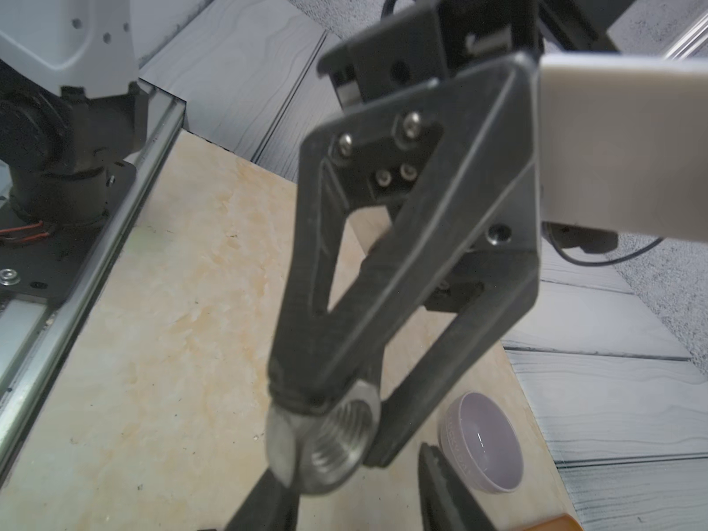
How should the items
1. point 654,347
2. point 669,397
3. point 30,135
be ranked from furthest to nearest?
point 654,347
point 669,397
point 30,135

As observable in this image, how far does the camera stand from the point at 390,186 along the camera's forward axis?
93 mm

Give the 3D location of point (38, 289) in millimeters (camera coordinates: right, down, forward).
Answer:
(-263, 19, 254)

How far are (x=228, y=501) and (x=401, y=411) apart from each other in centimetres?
24.5

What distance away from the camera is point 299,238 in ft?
0.271

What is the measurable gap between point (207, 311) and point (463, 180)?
0.326 metres

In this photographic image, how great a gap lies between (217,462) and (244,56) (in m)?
0.511

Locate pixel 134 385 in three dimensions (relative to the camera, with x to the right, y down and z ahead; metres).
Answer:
(-0.189, 0.097, 0.256)

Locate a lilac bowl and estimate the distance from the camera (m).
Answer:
[490,460], 0.385 m

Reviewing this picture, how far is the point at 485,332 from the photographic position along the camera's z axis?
0.091 metres

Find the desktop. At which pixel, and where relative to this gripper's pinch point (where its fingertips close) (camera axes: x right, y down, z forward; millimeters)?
(163, 349), offset (-184, 19, 192)

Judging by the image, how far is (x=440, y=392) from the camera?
84 mm

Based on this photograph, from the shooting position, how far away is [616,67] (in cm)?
7.2

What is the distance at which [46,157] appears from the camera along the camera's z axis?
233 mm

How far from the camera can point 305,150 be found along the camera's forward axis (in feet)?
0.316

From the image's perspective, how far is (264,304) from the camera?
371 millimetres

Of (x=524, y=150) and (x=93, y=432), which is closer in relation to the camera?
(x=524, y=150)

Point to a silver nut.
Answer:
(324, 455)

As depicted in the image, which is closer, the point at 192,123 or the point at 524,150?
the point at 524,150

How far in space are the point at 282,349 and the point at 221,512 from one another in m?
0.254
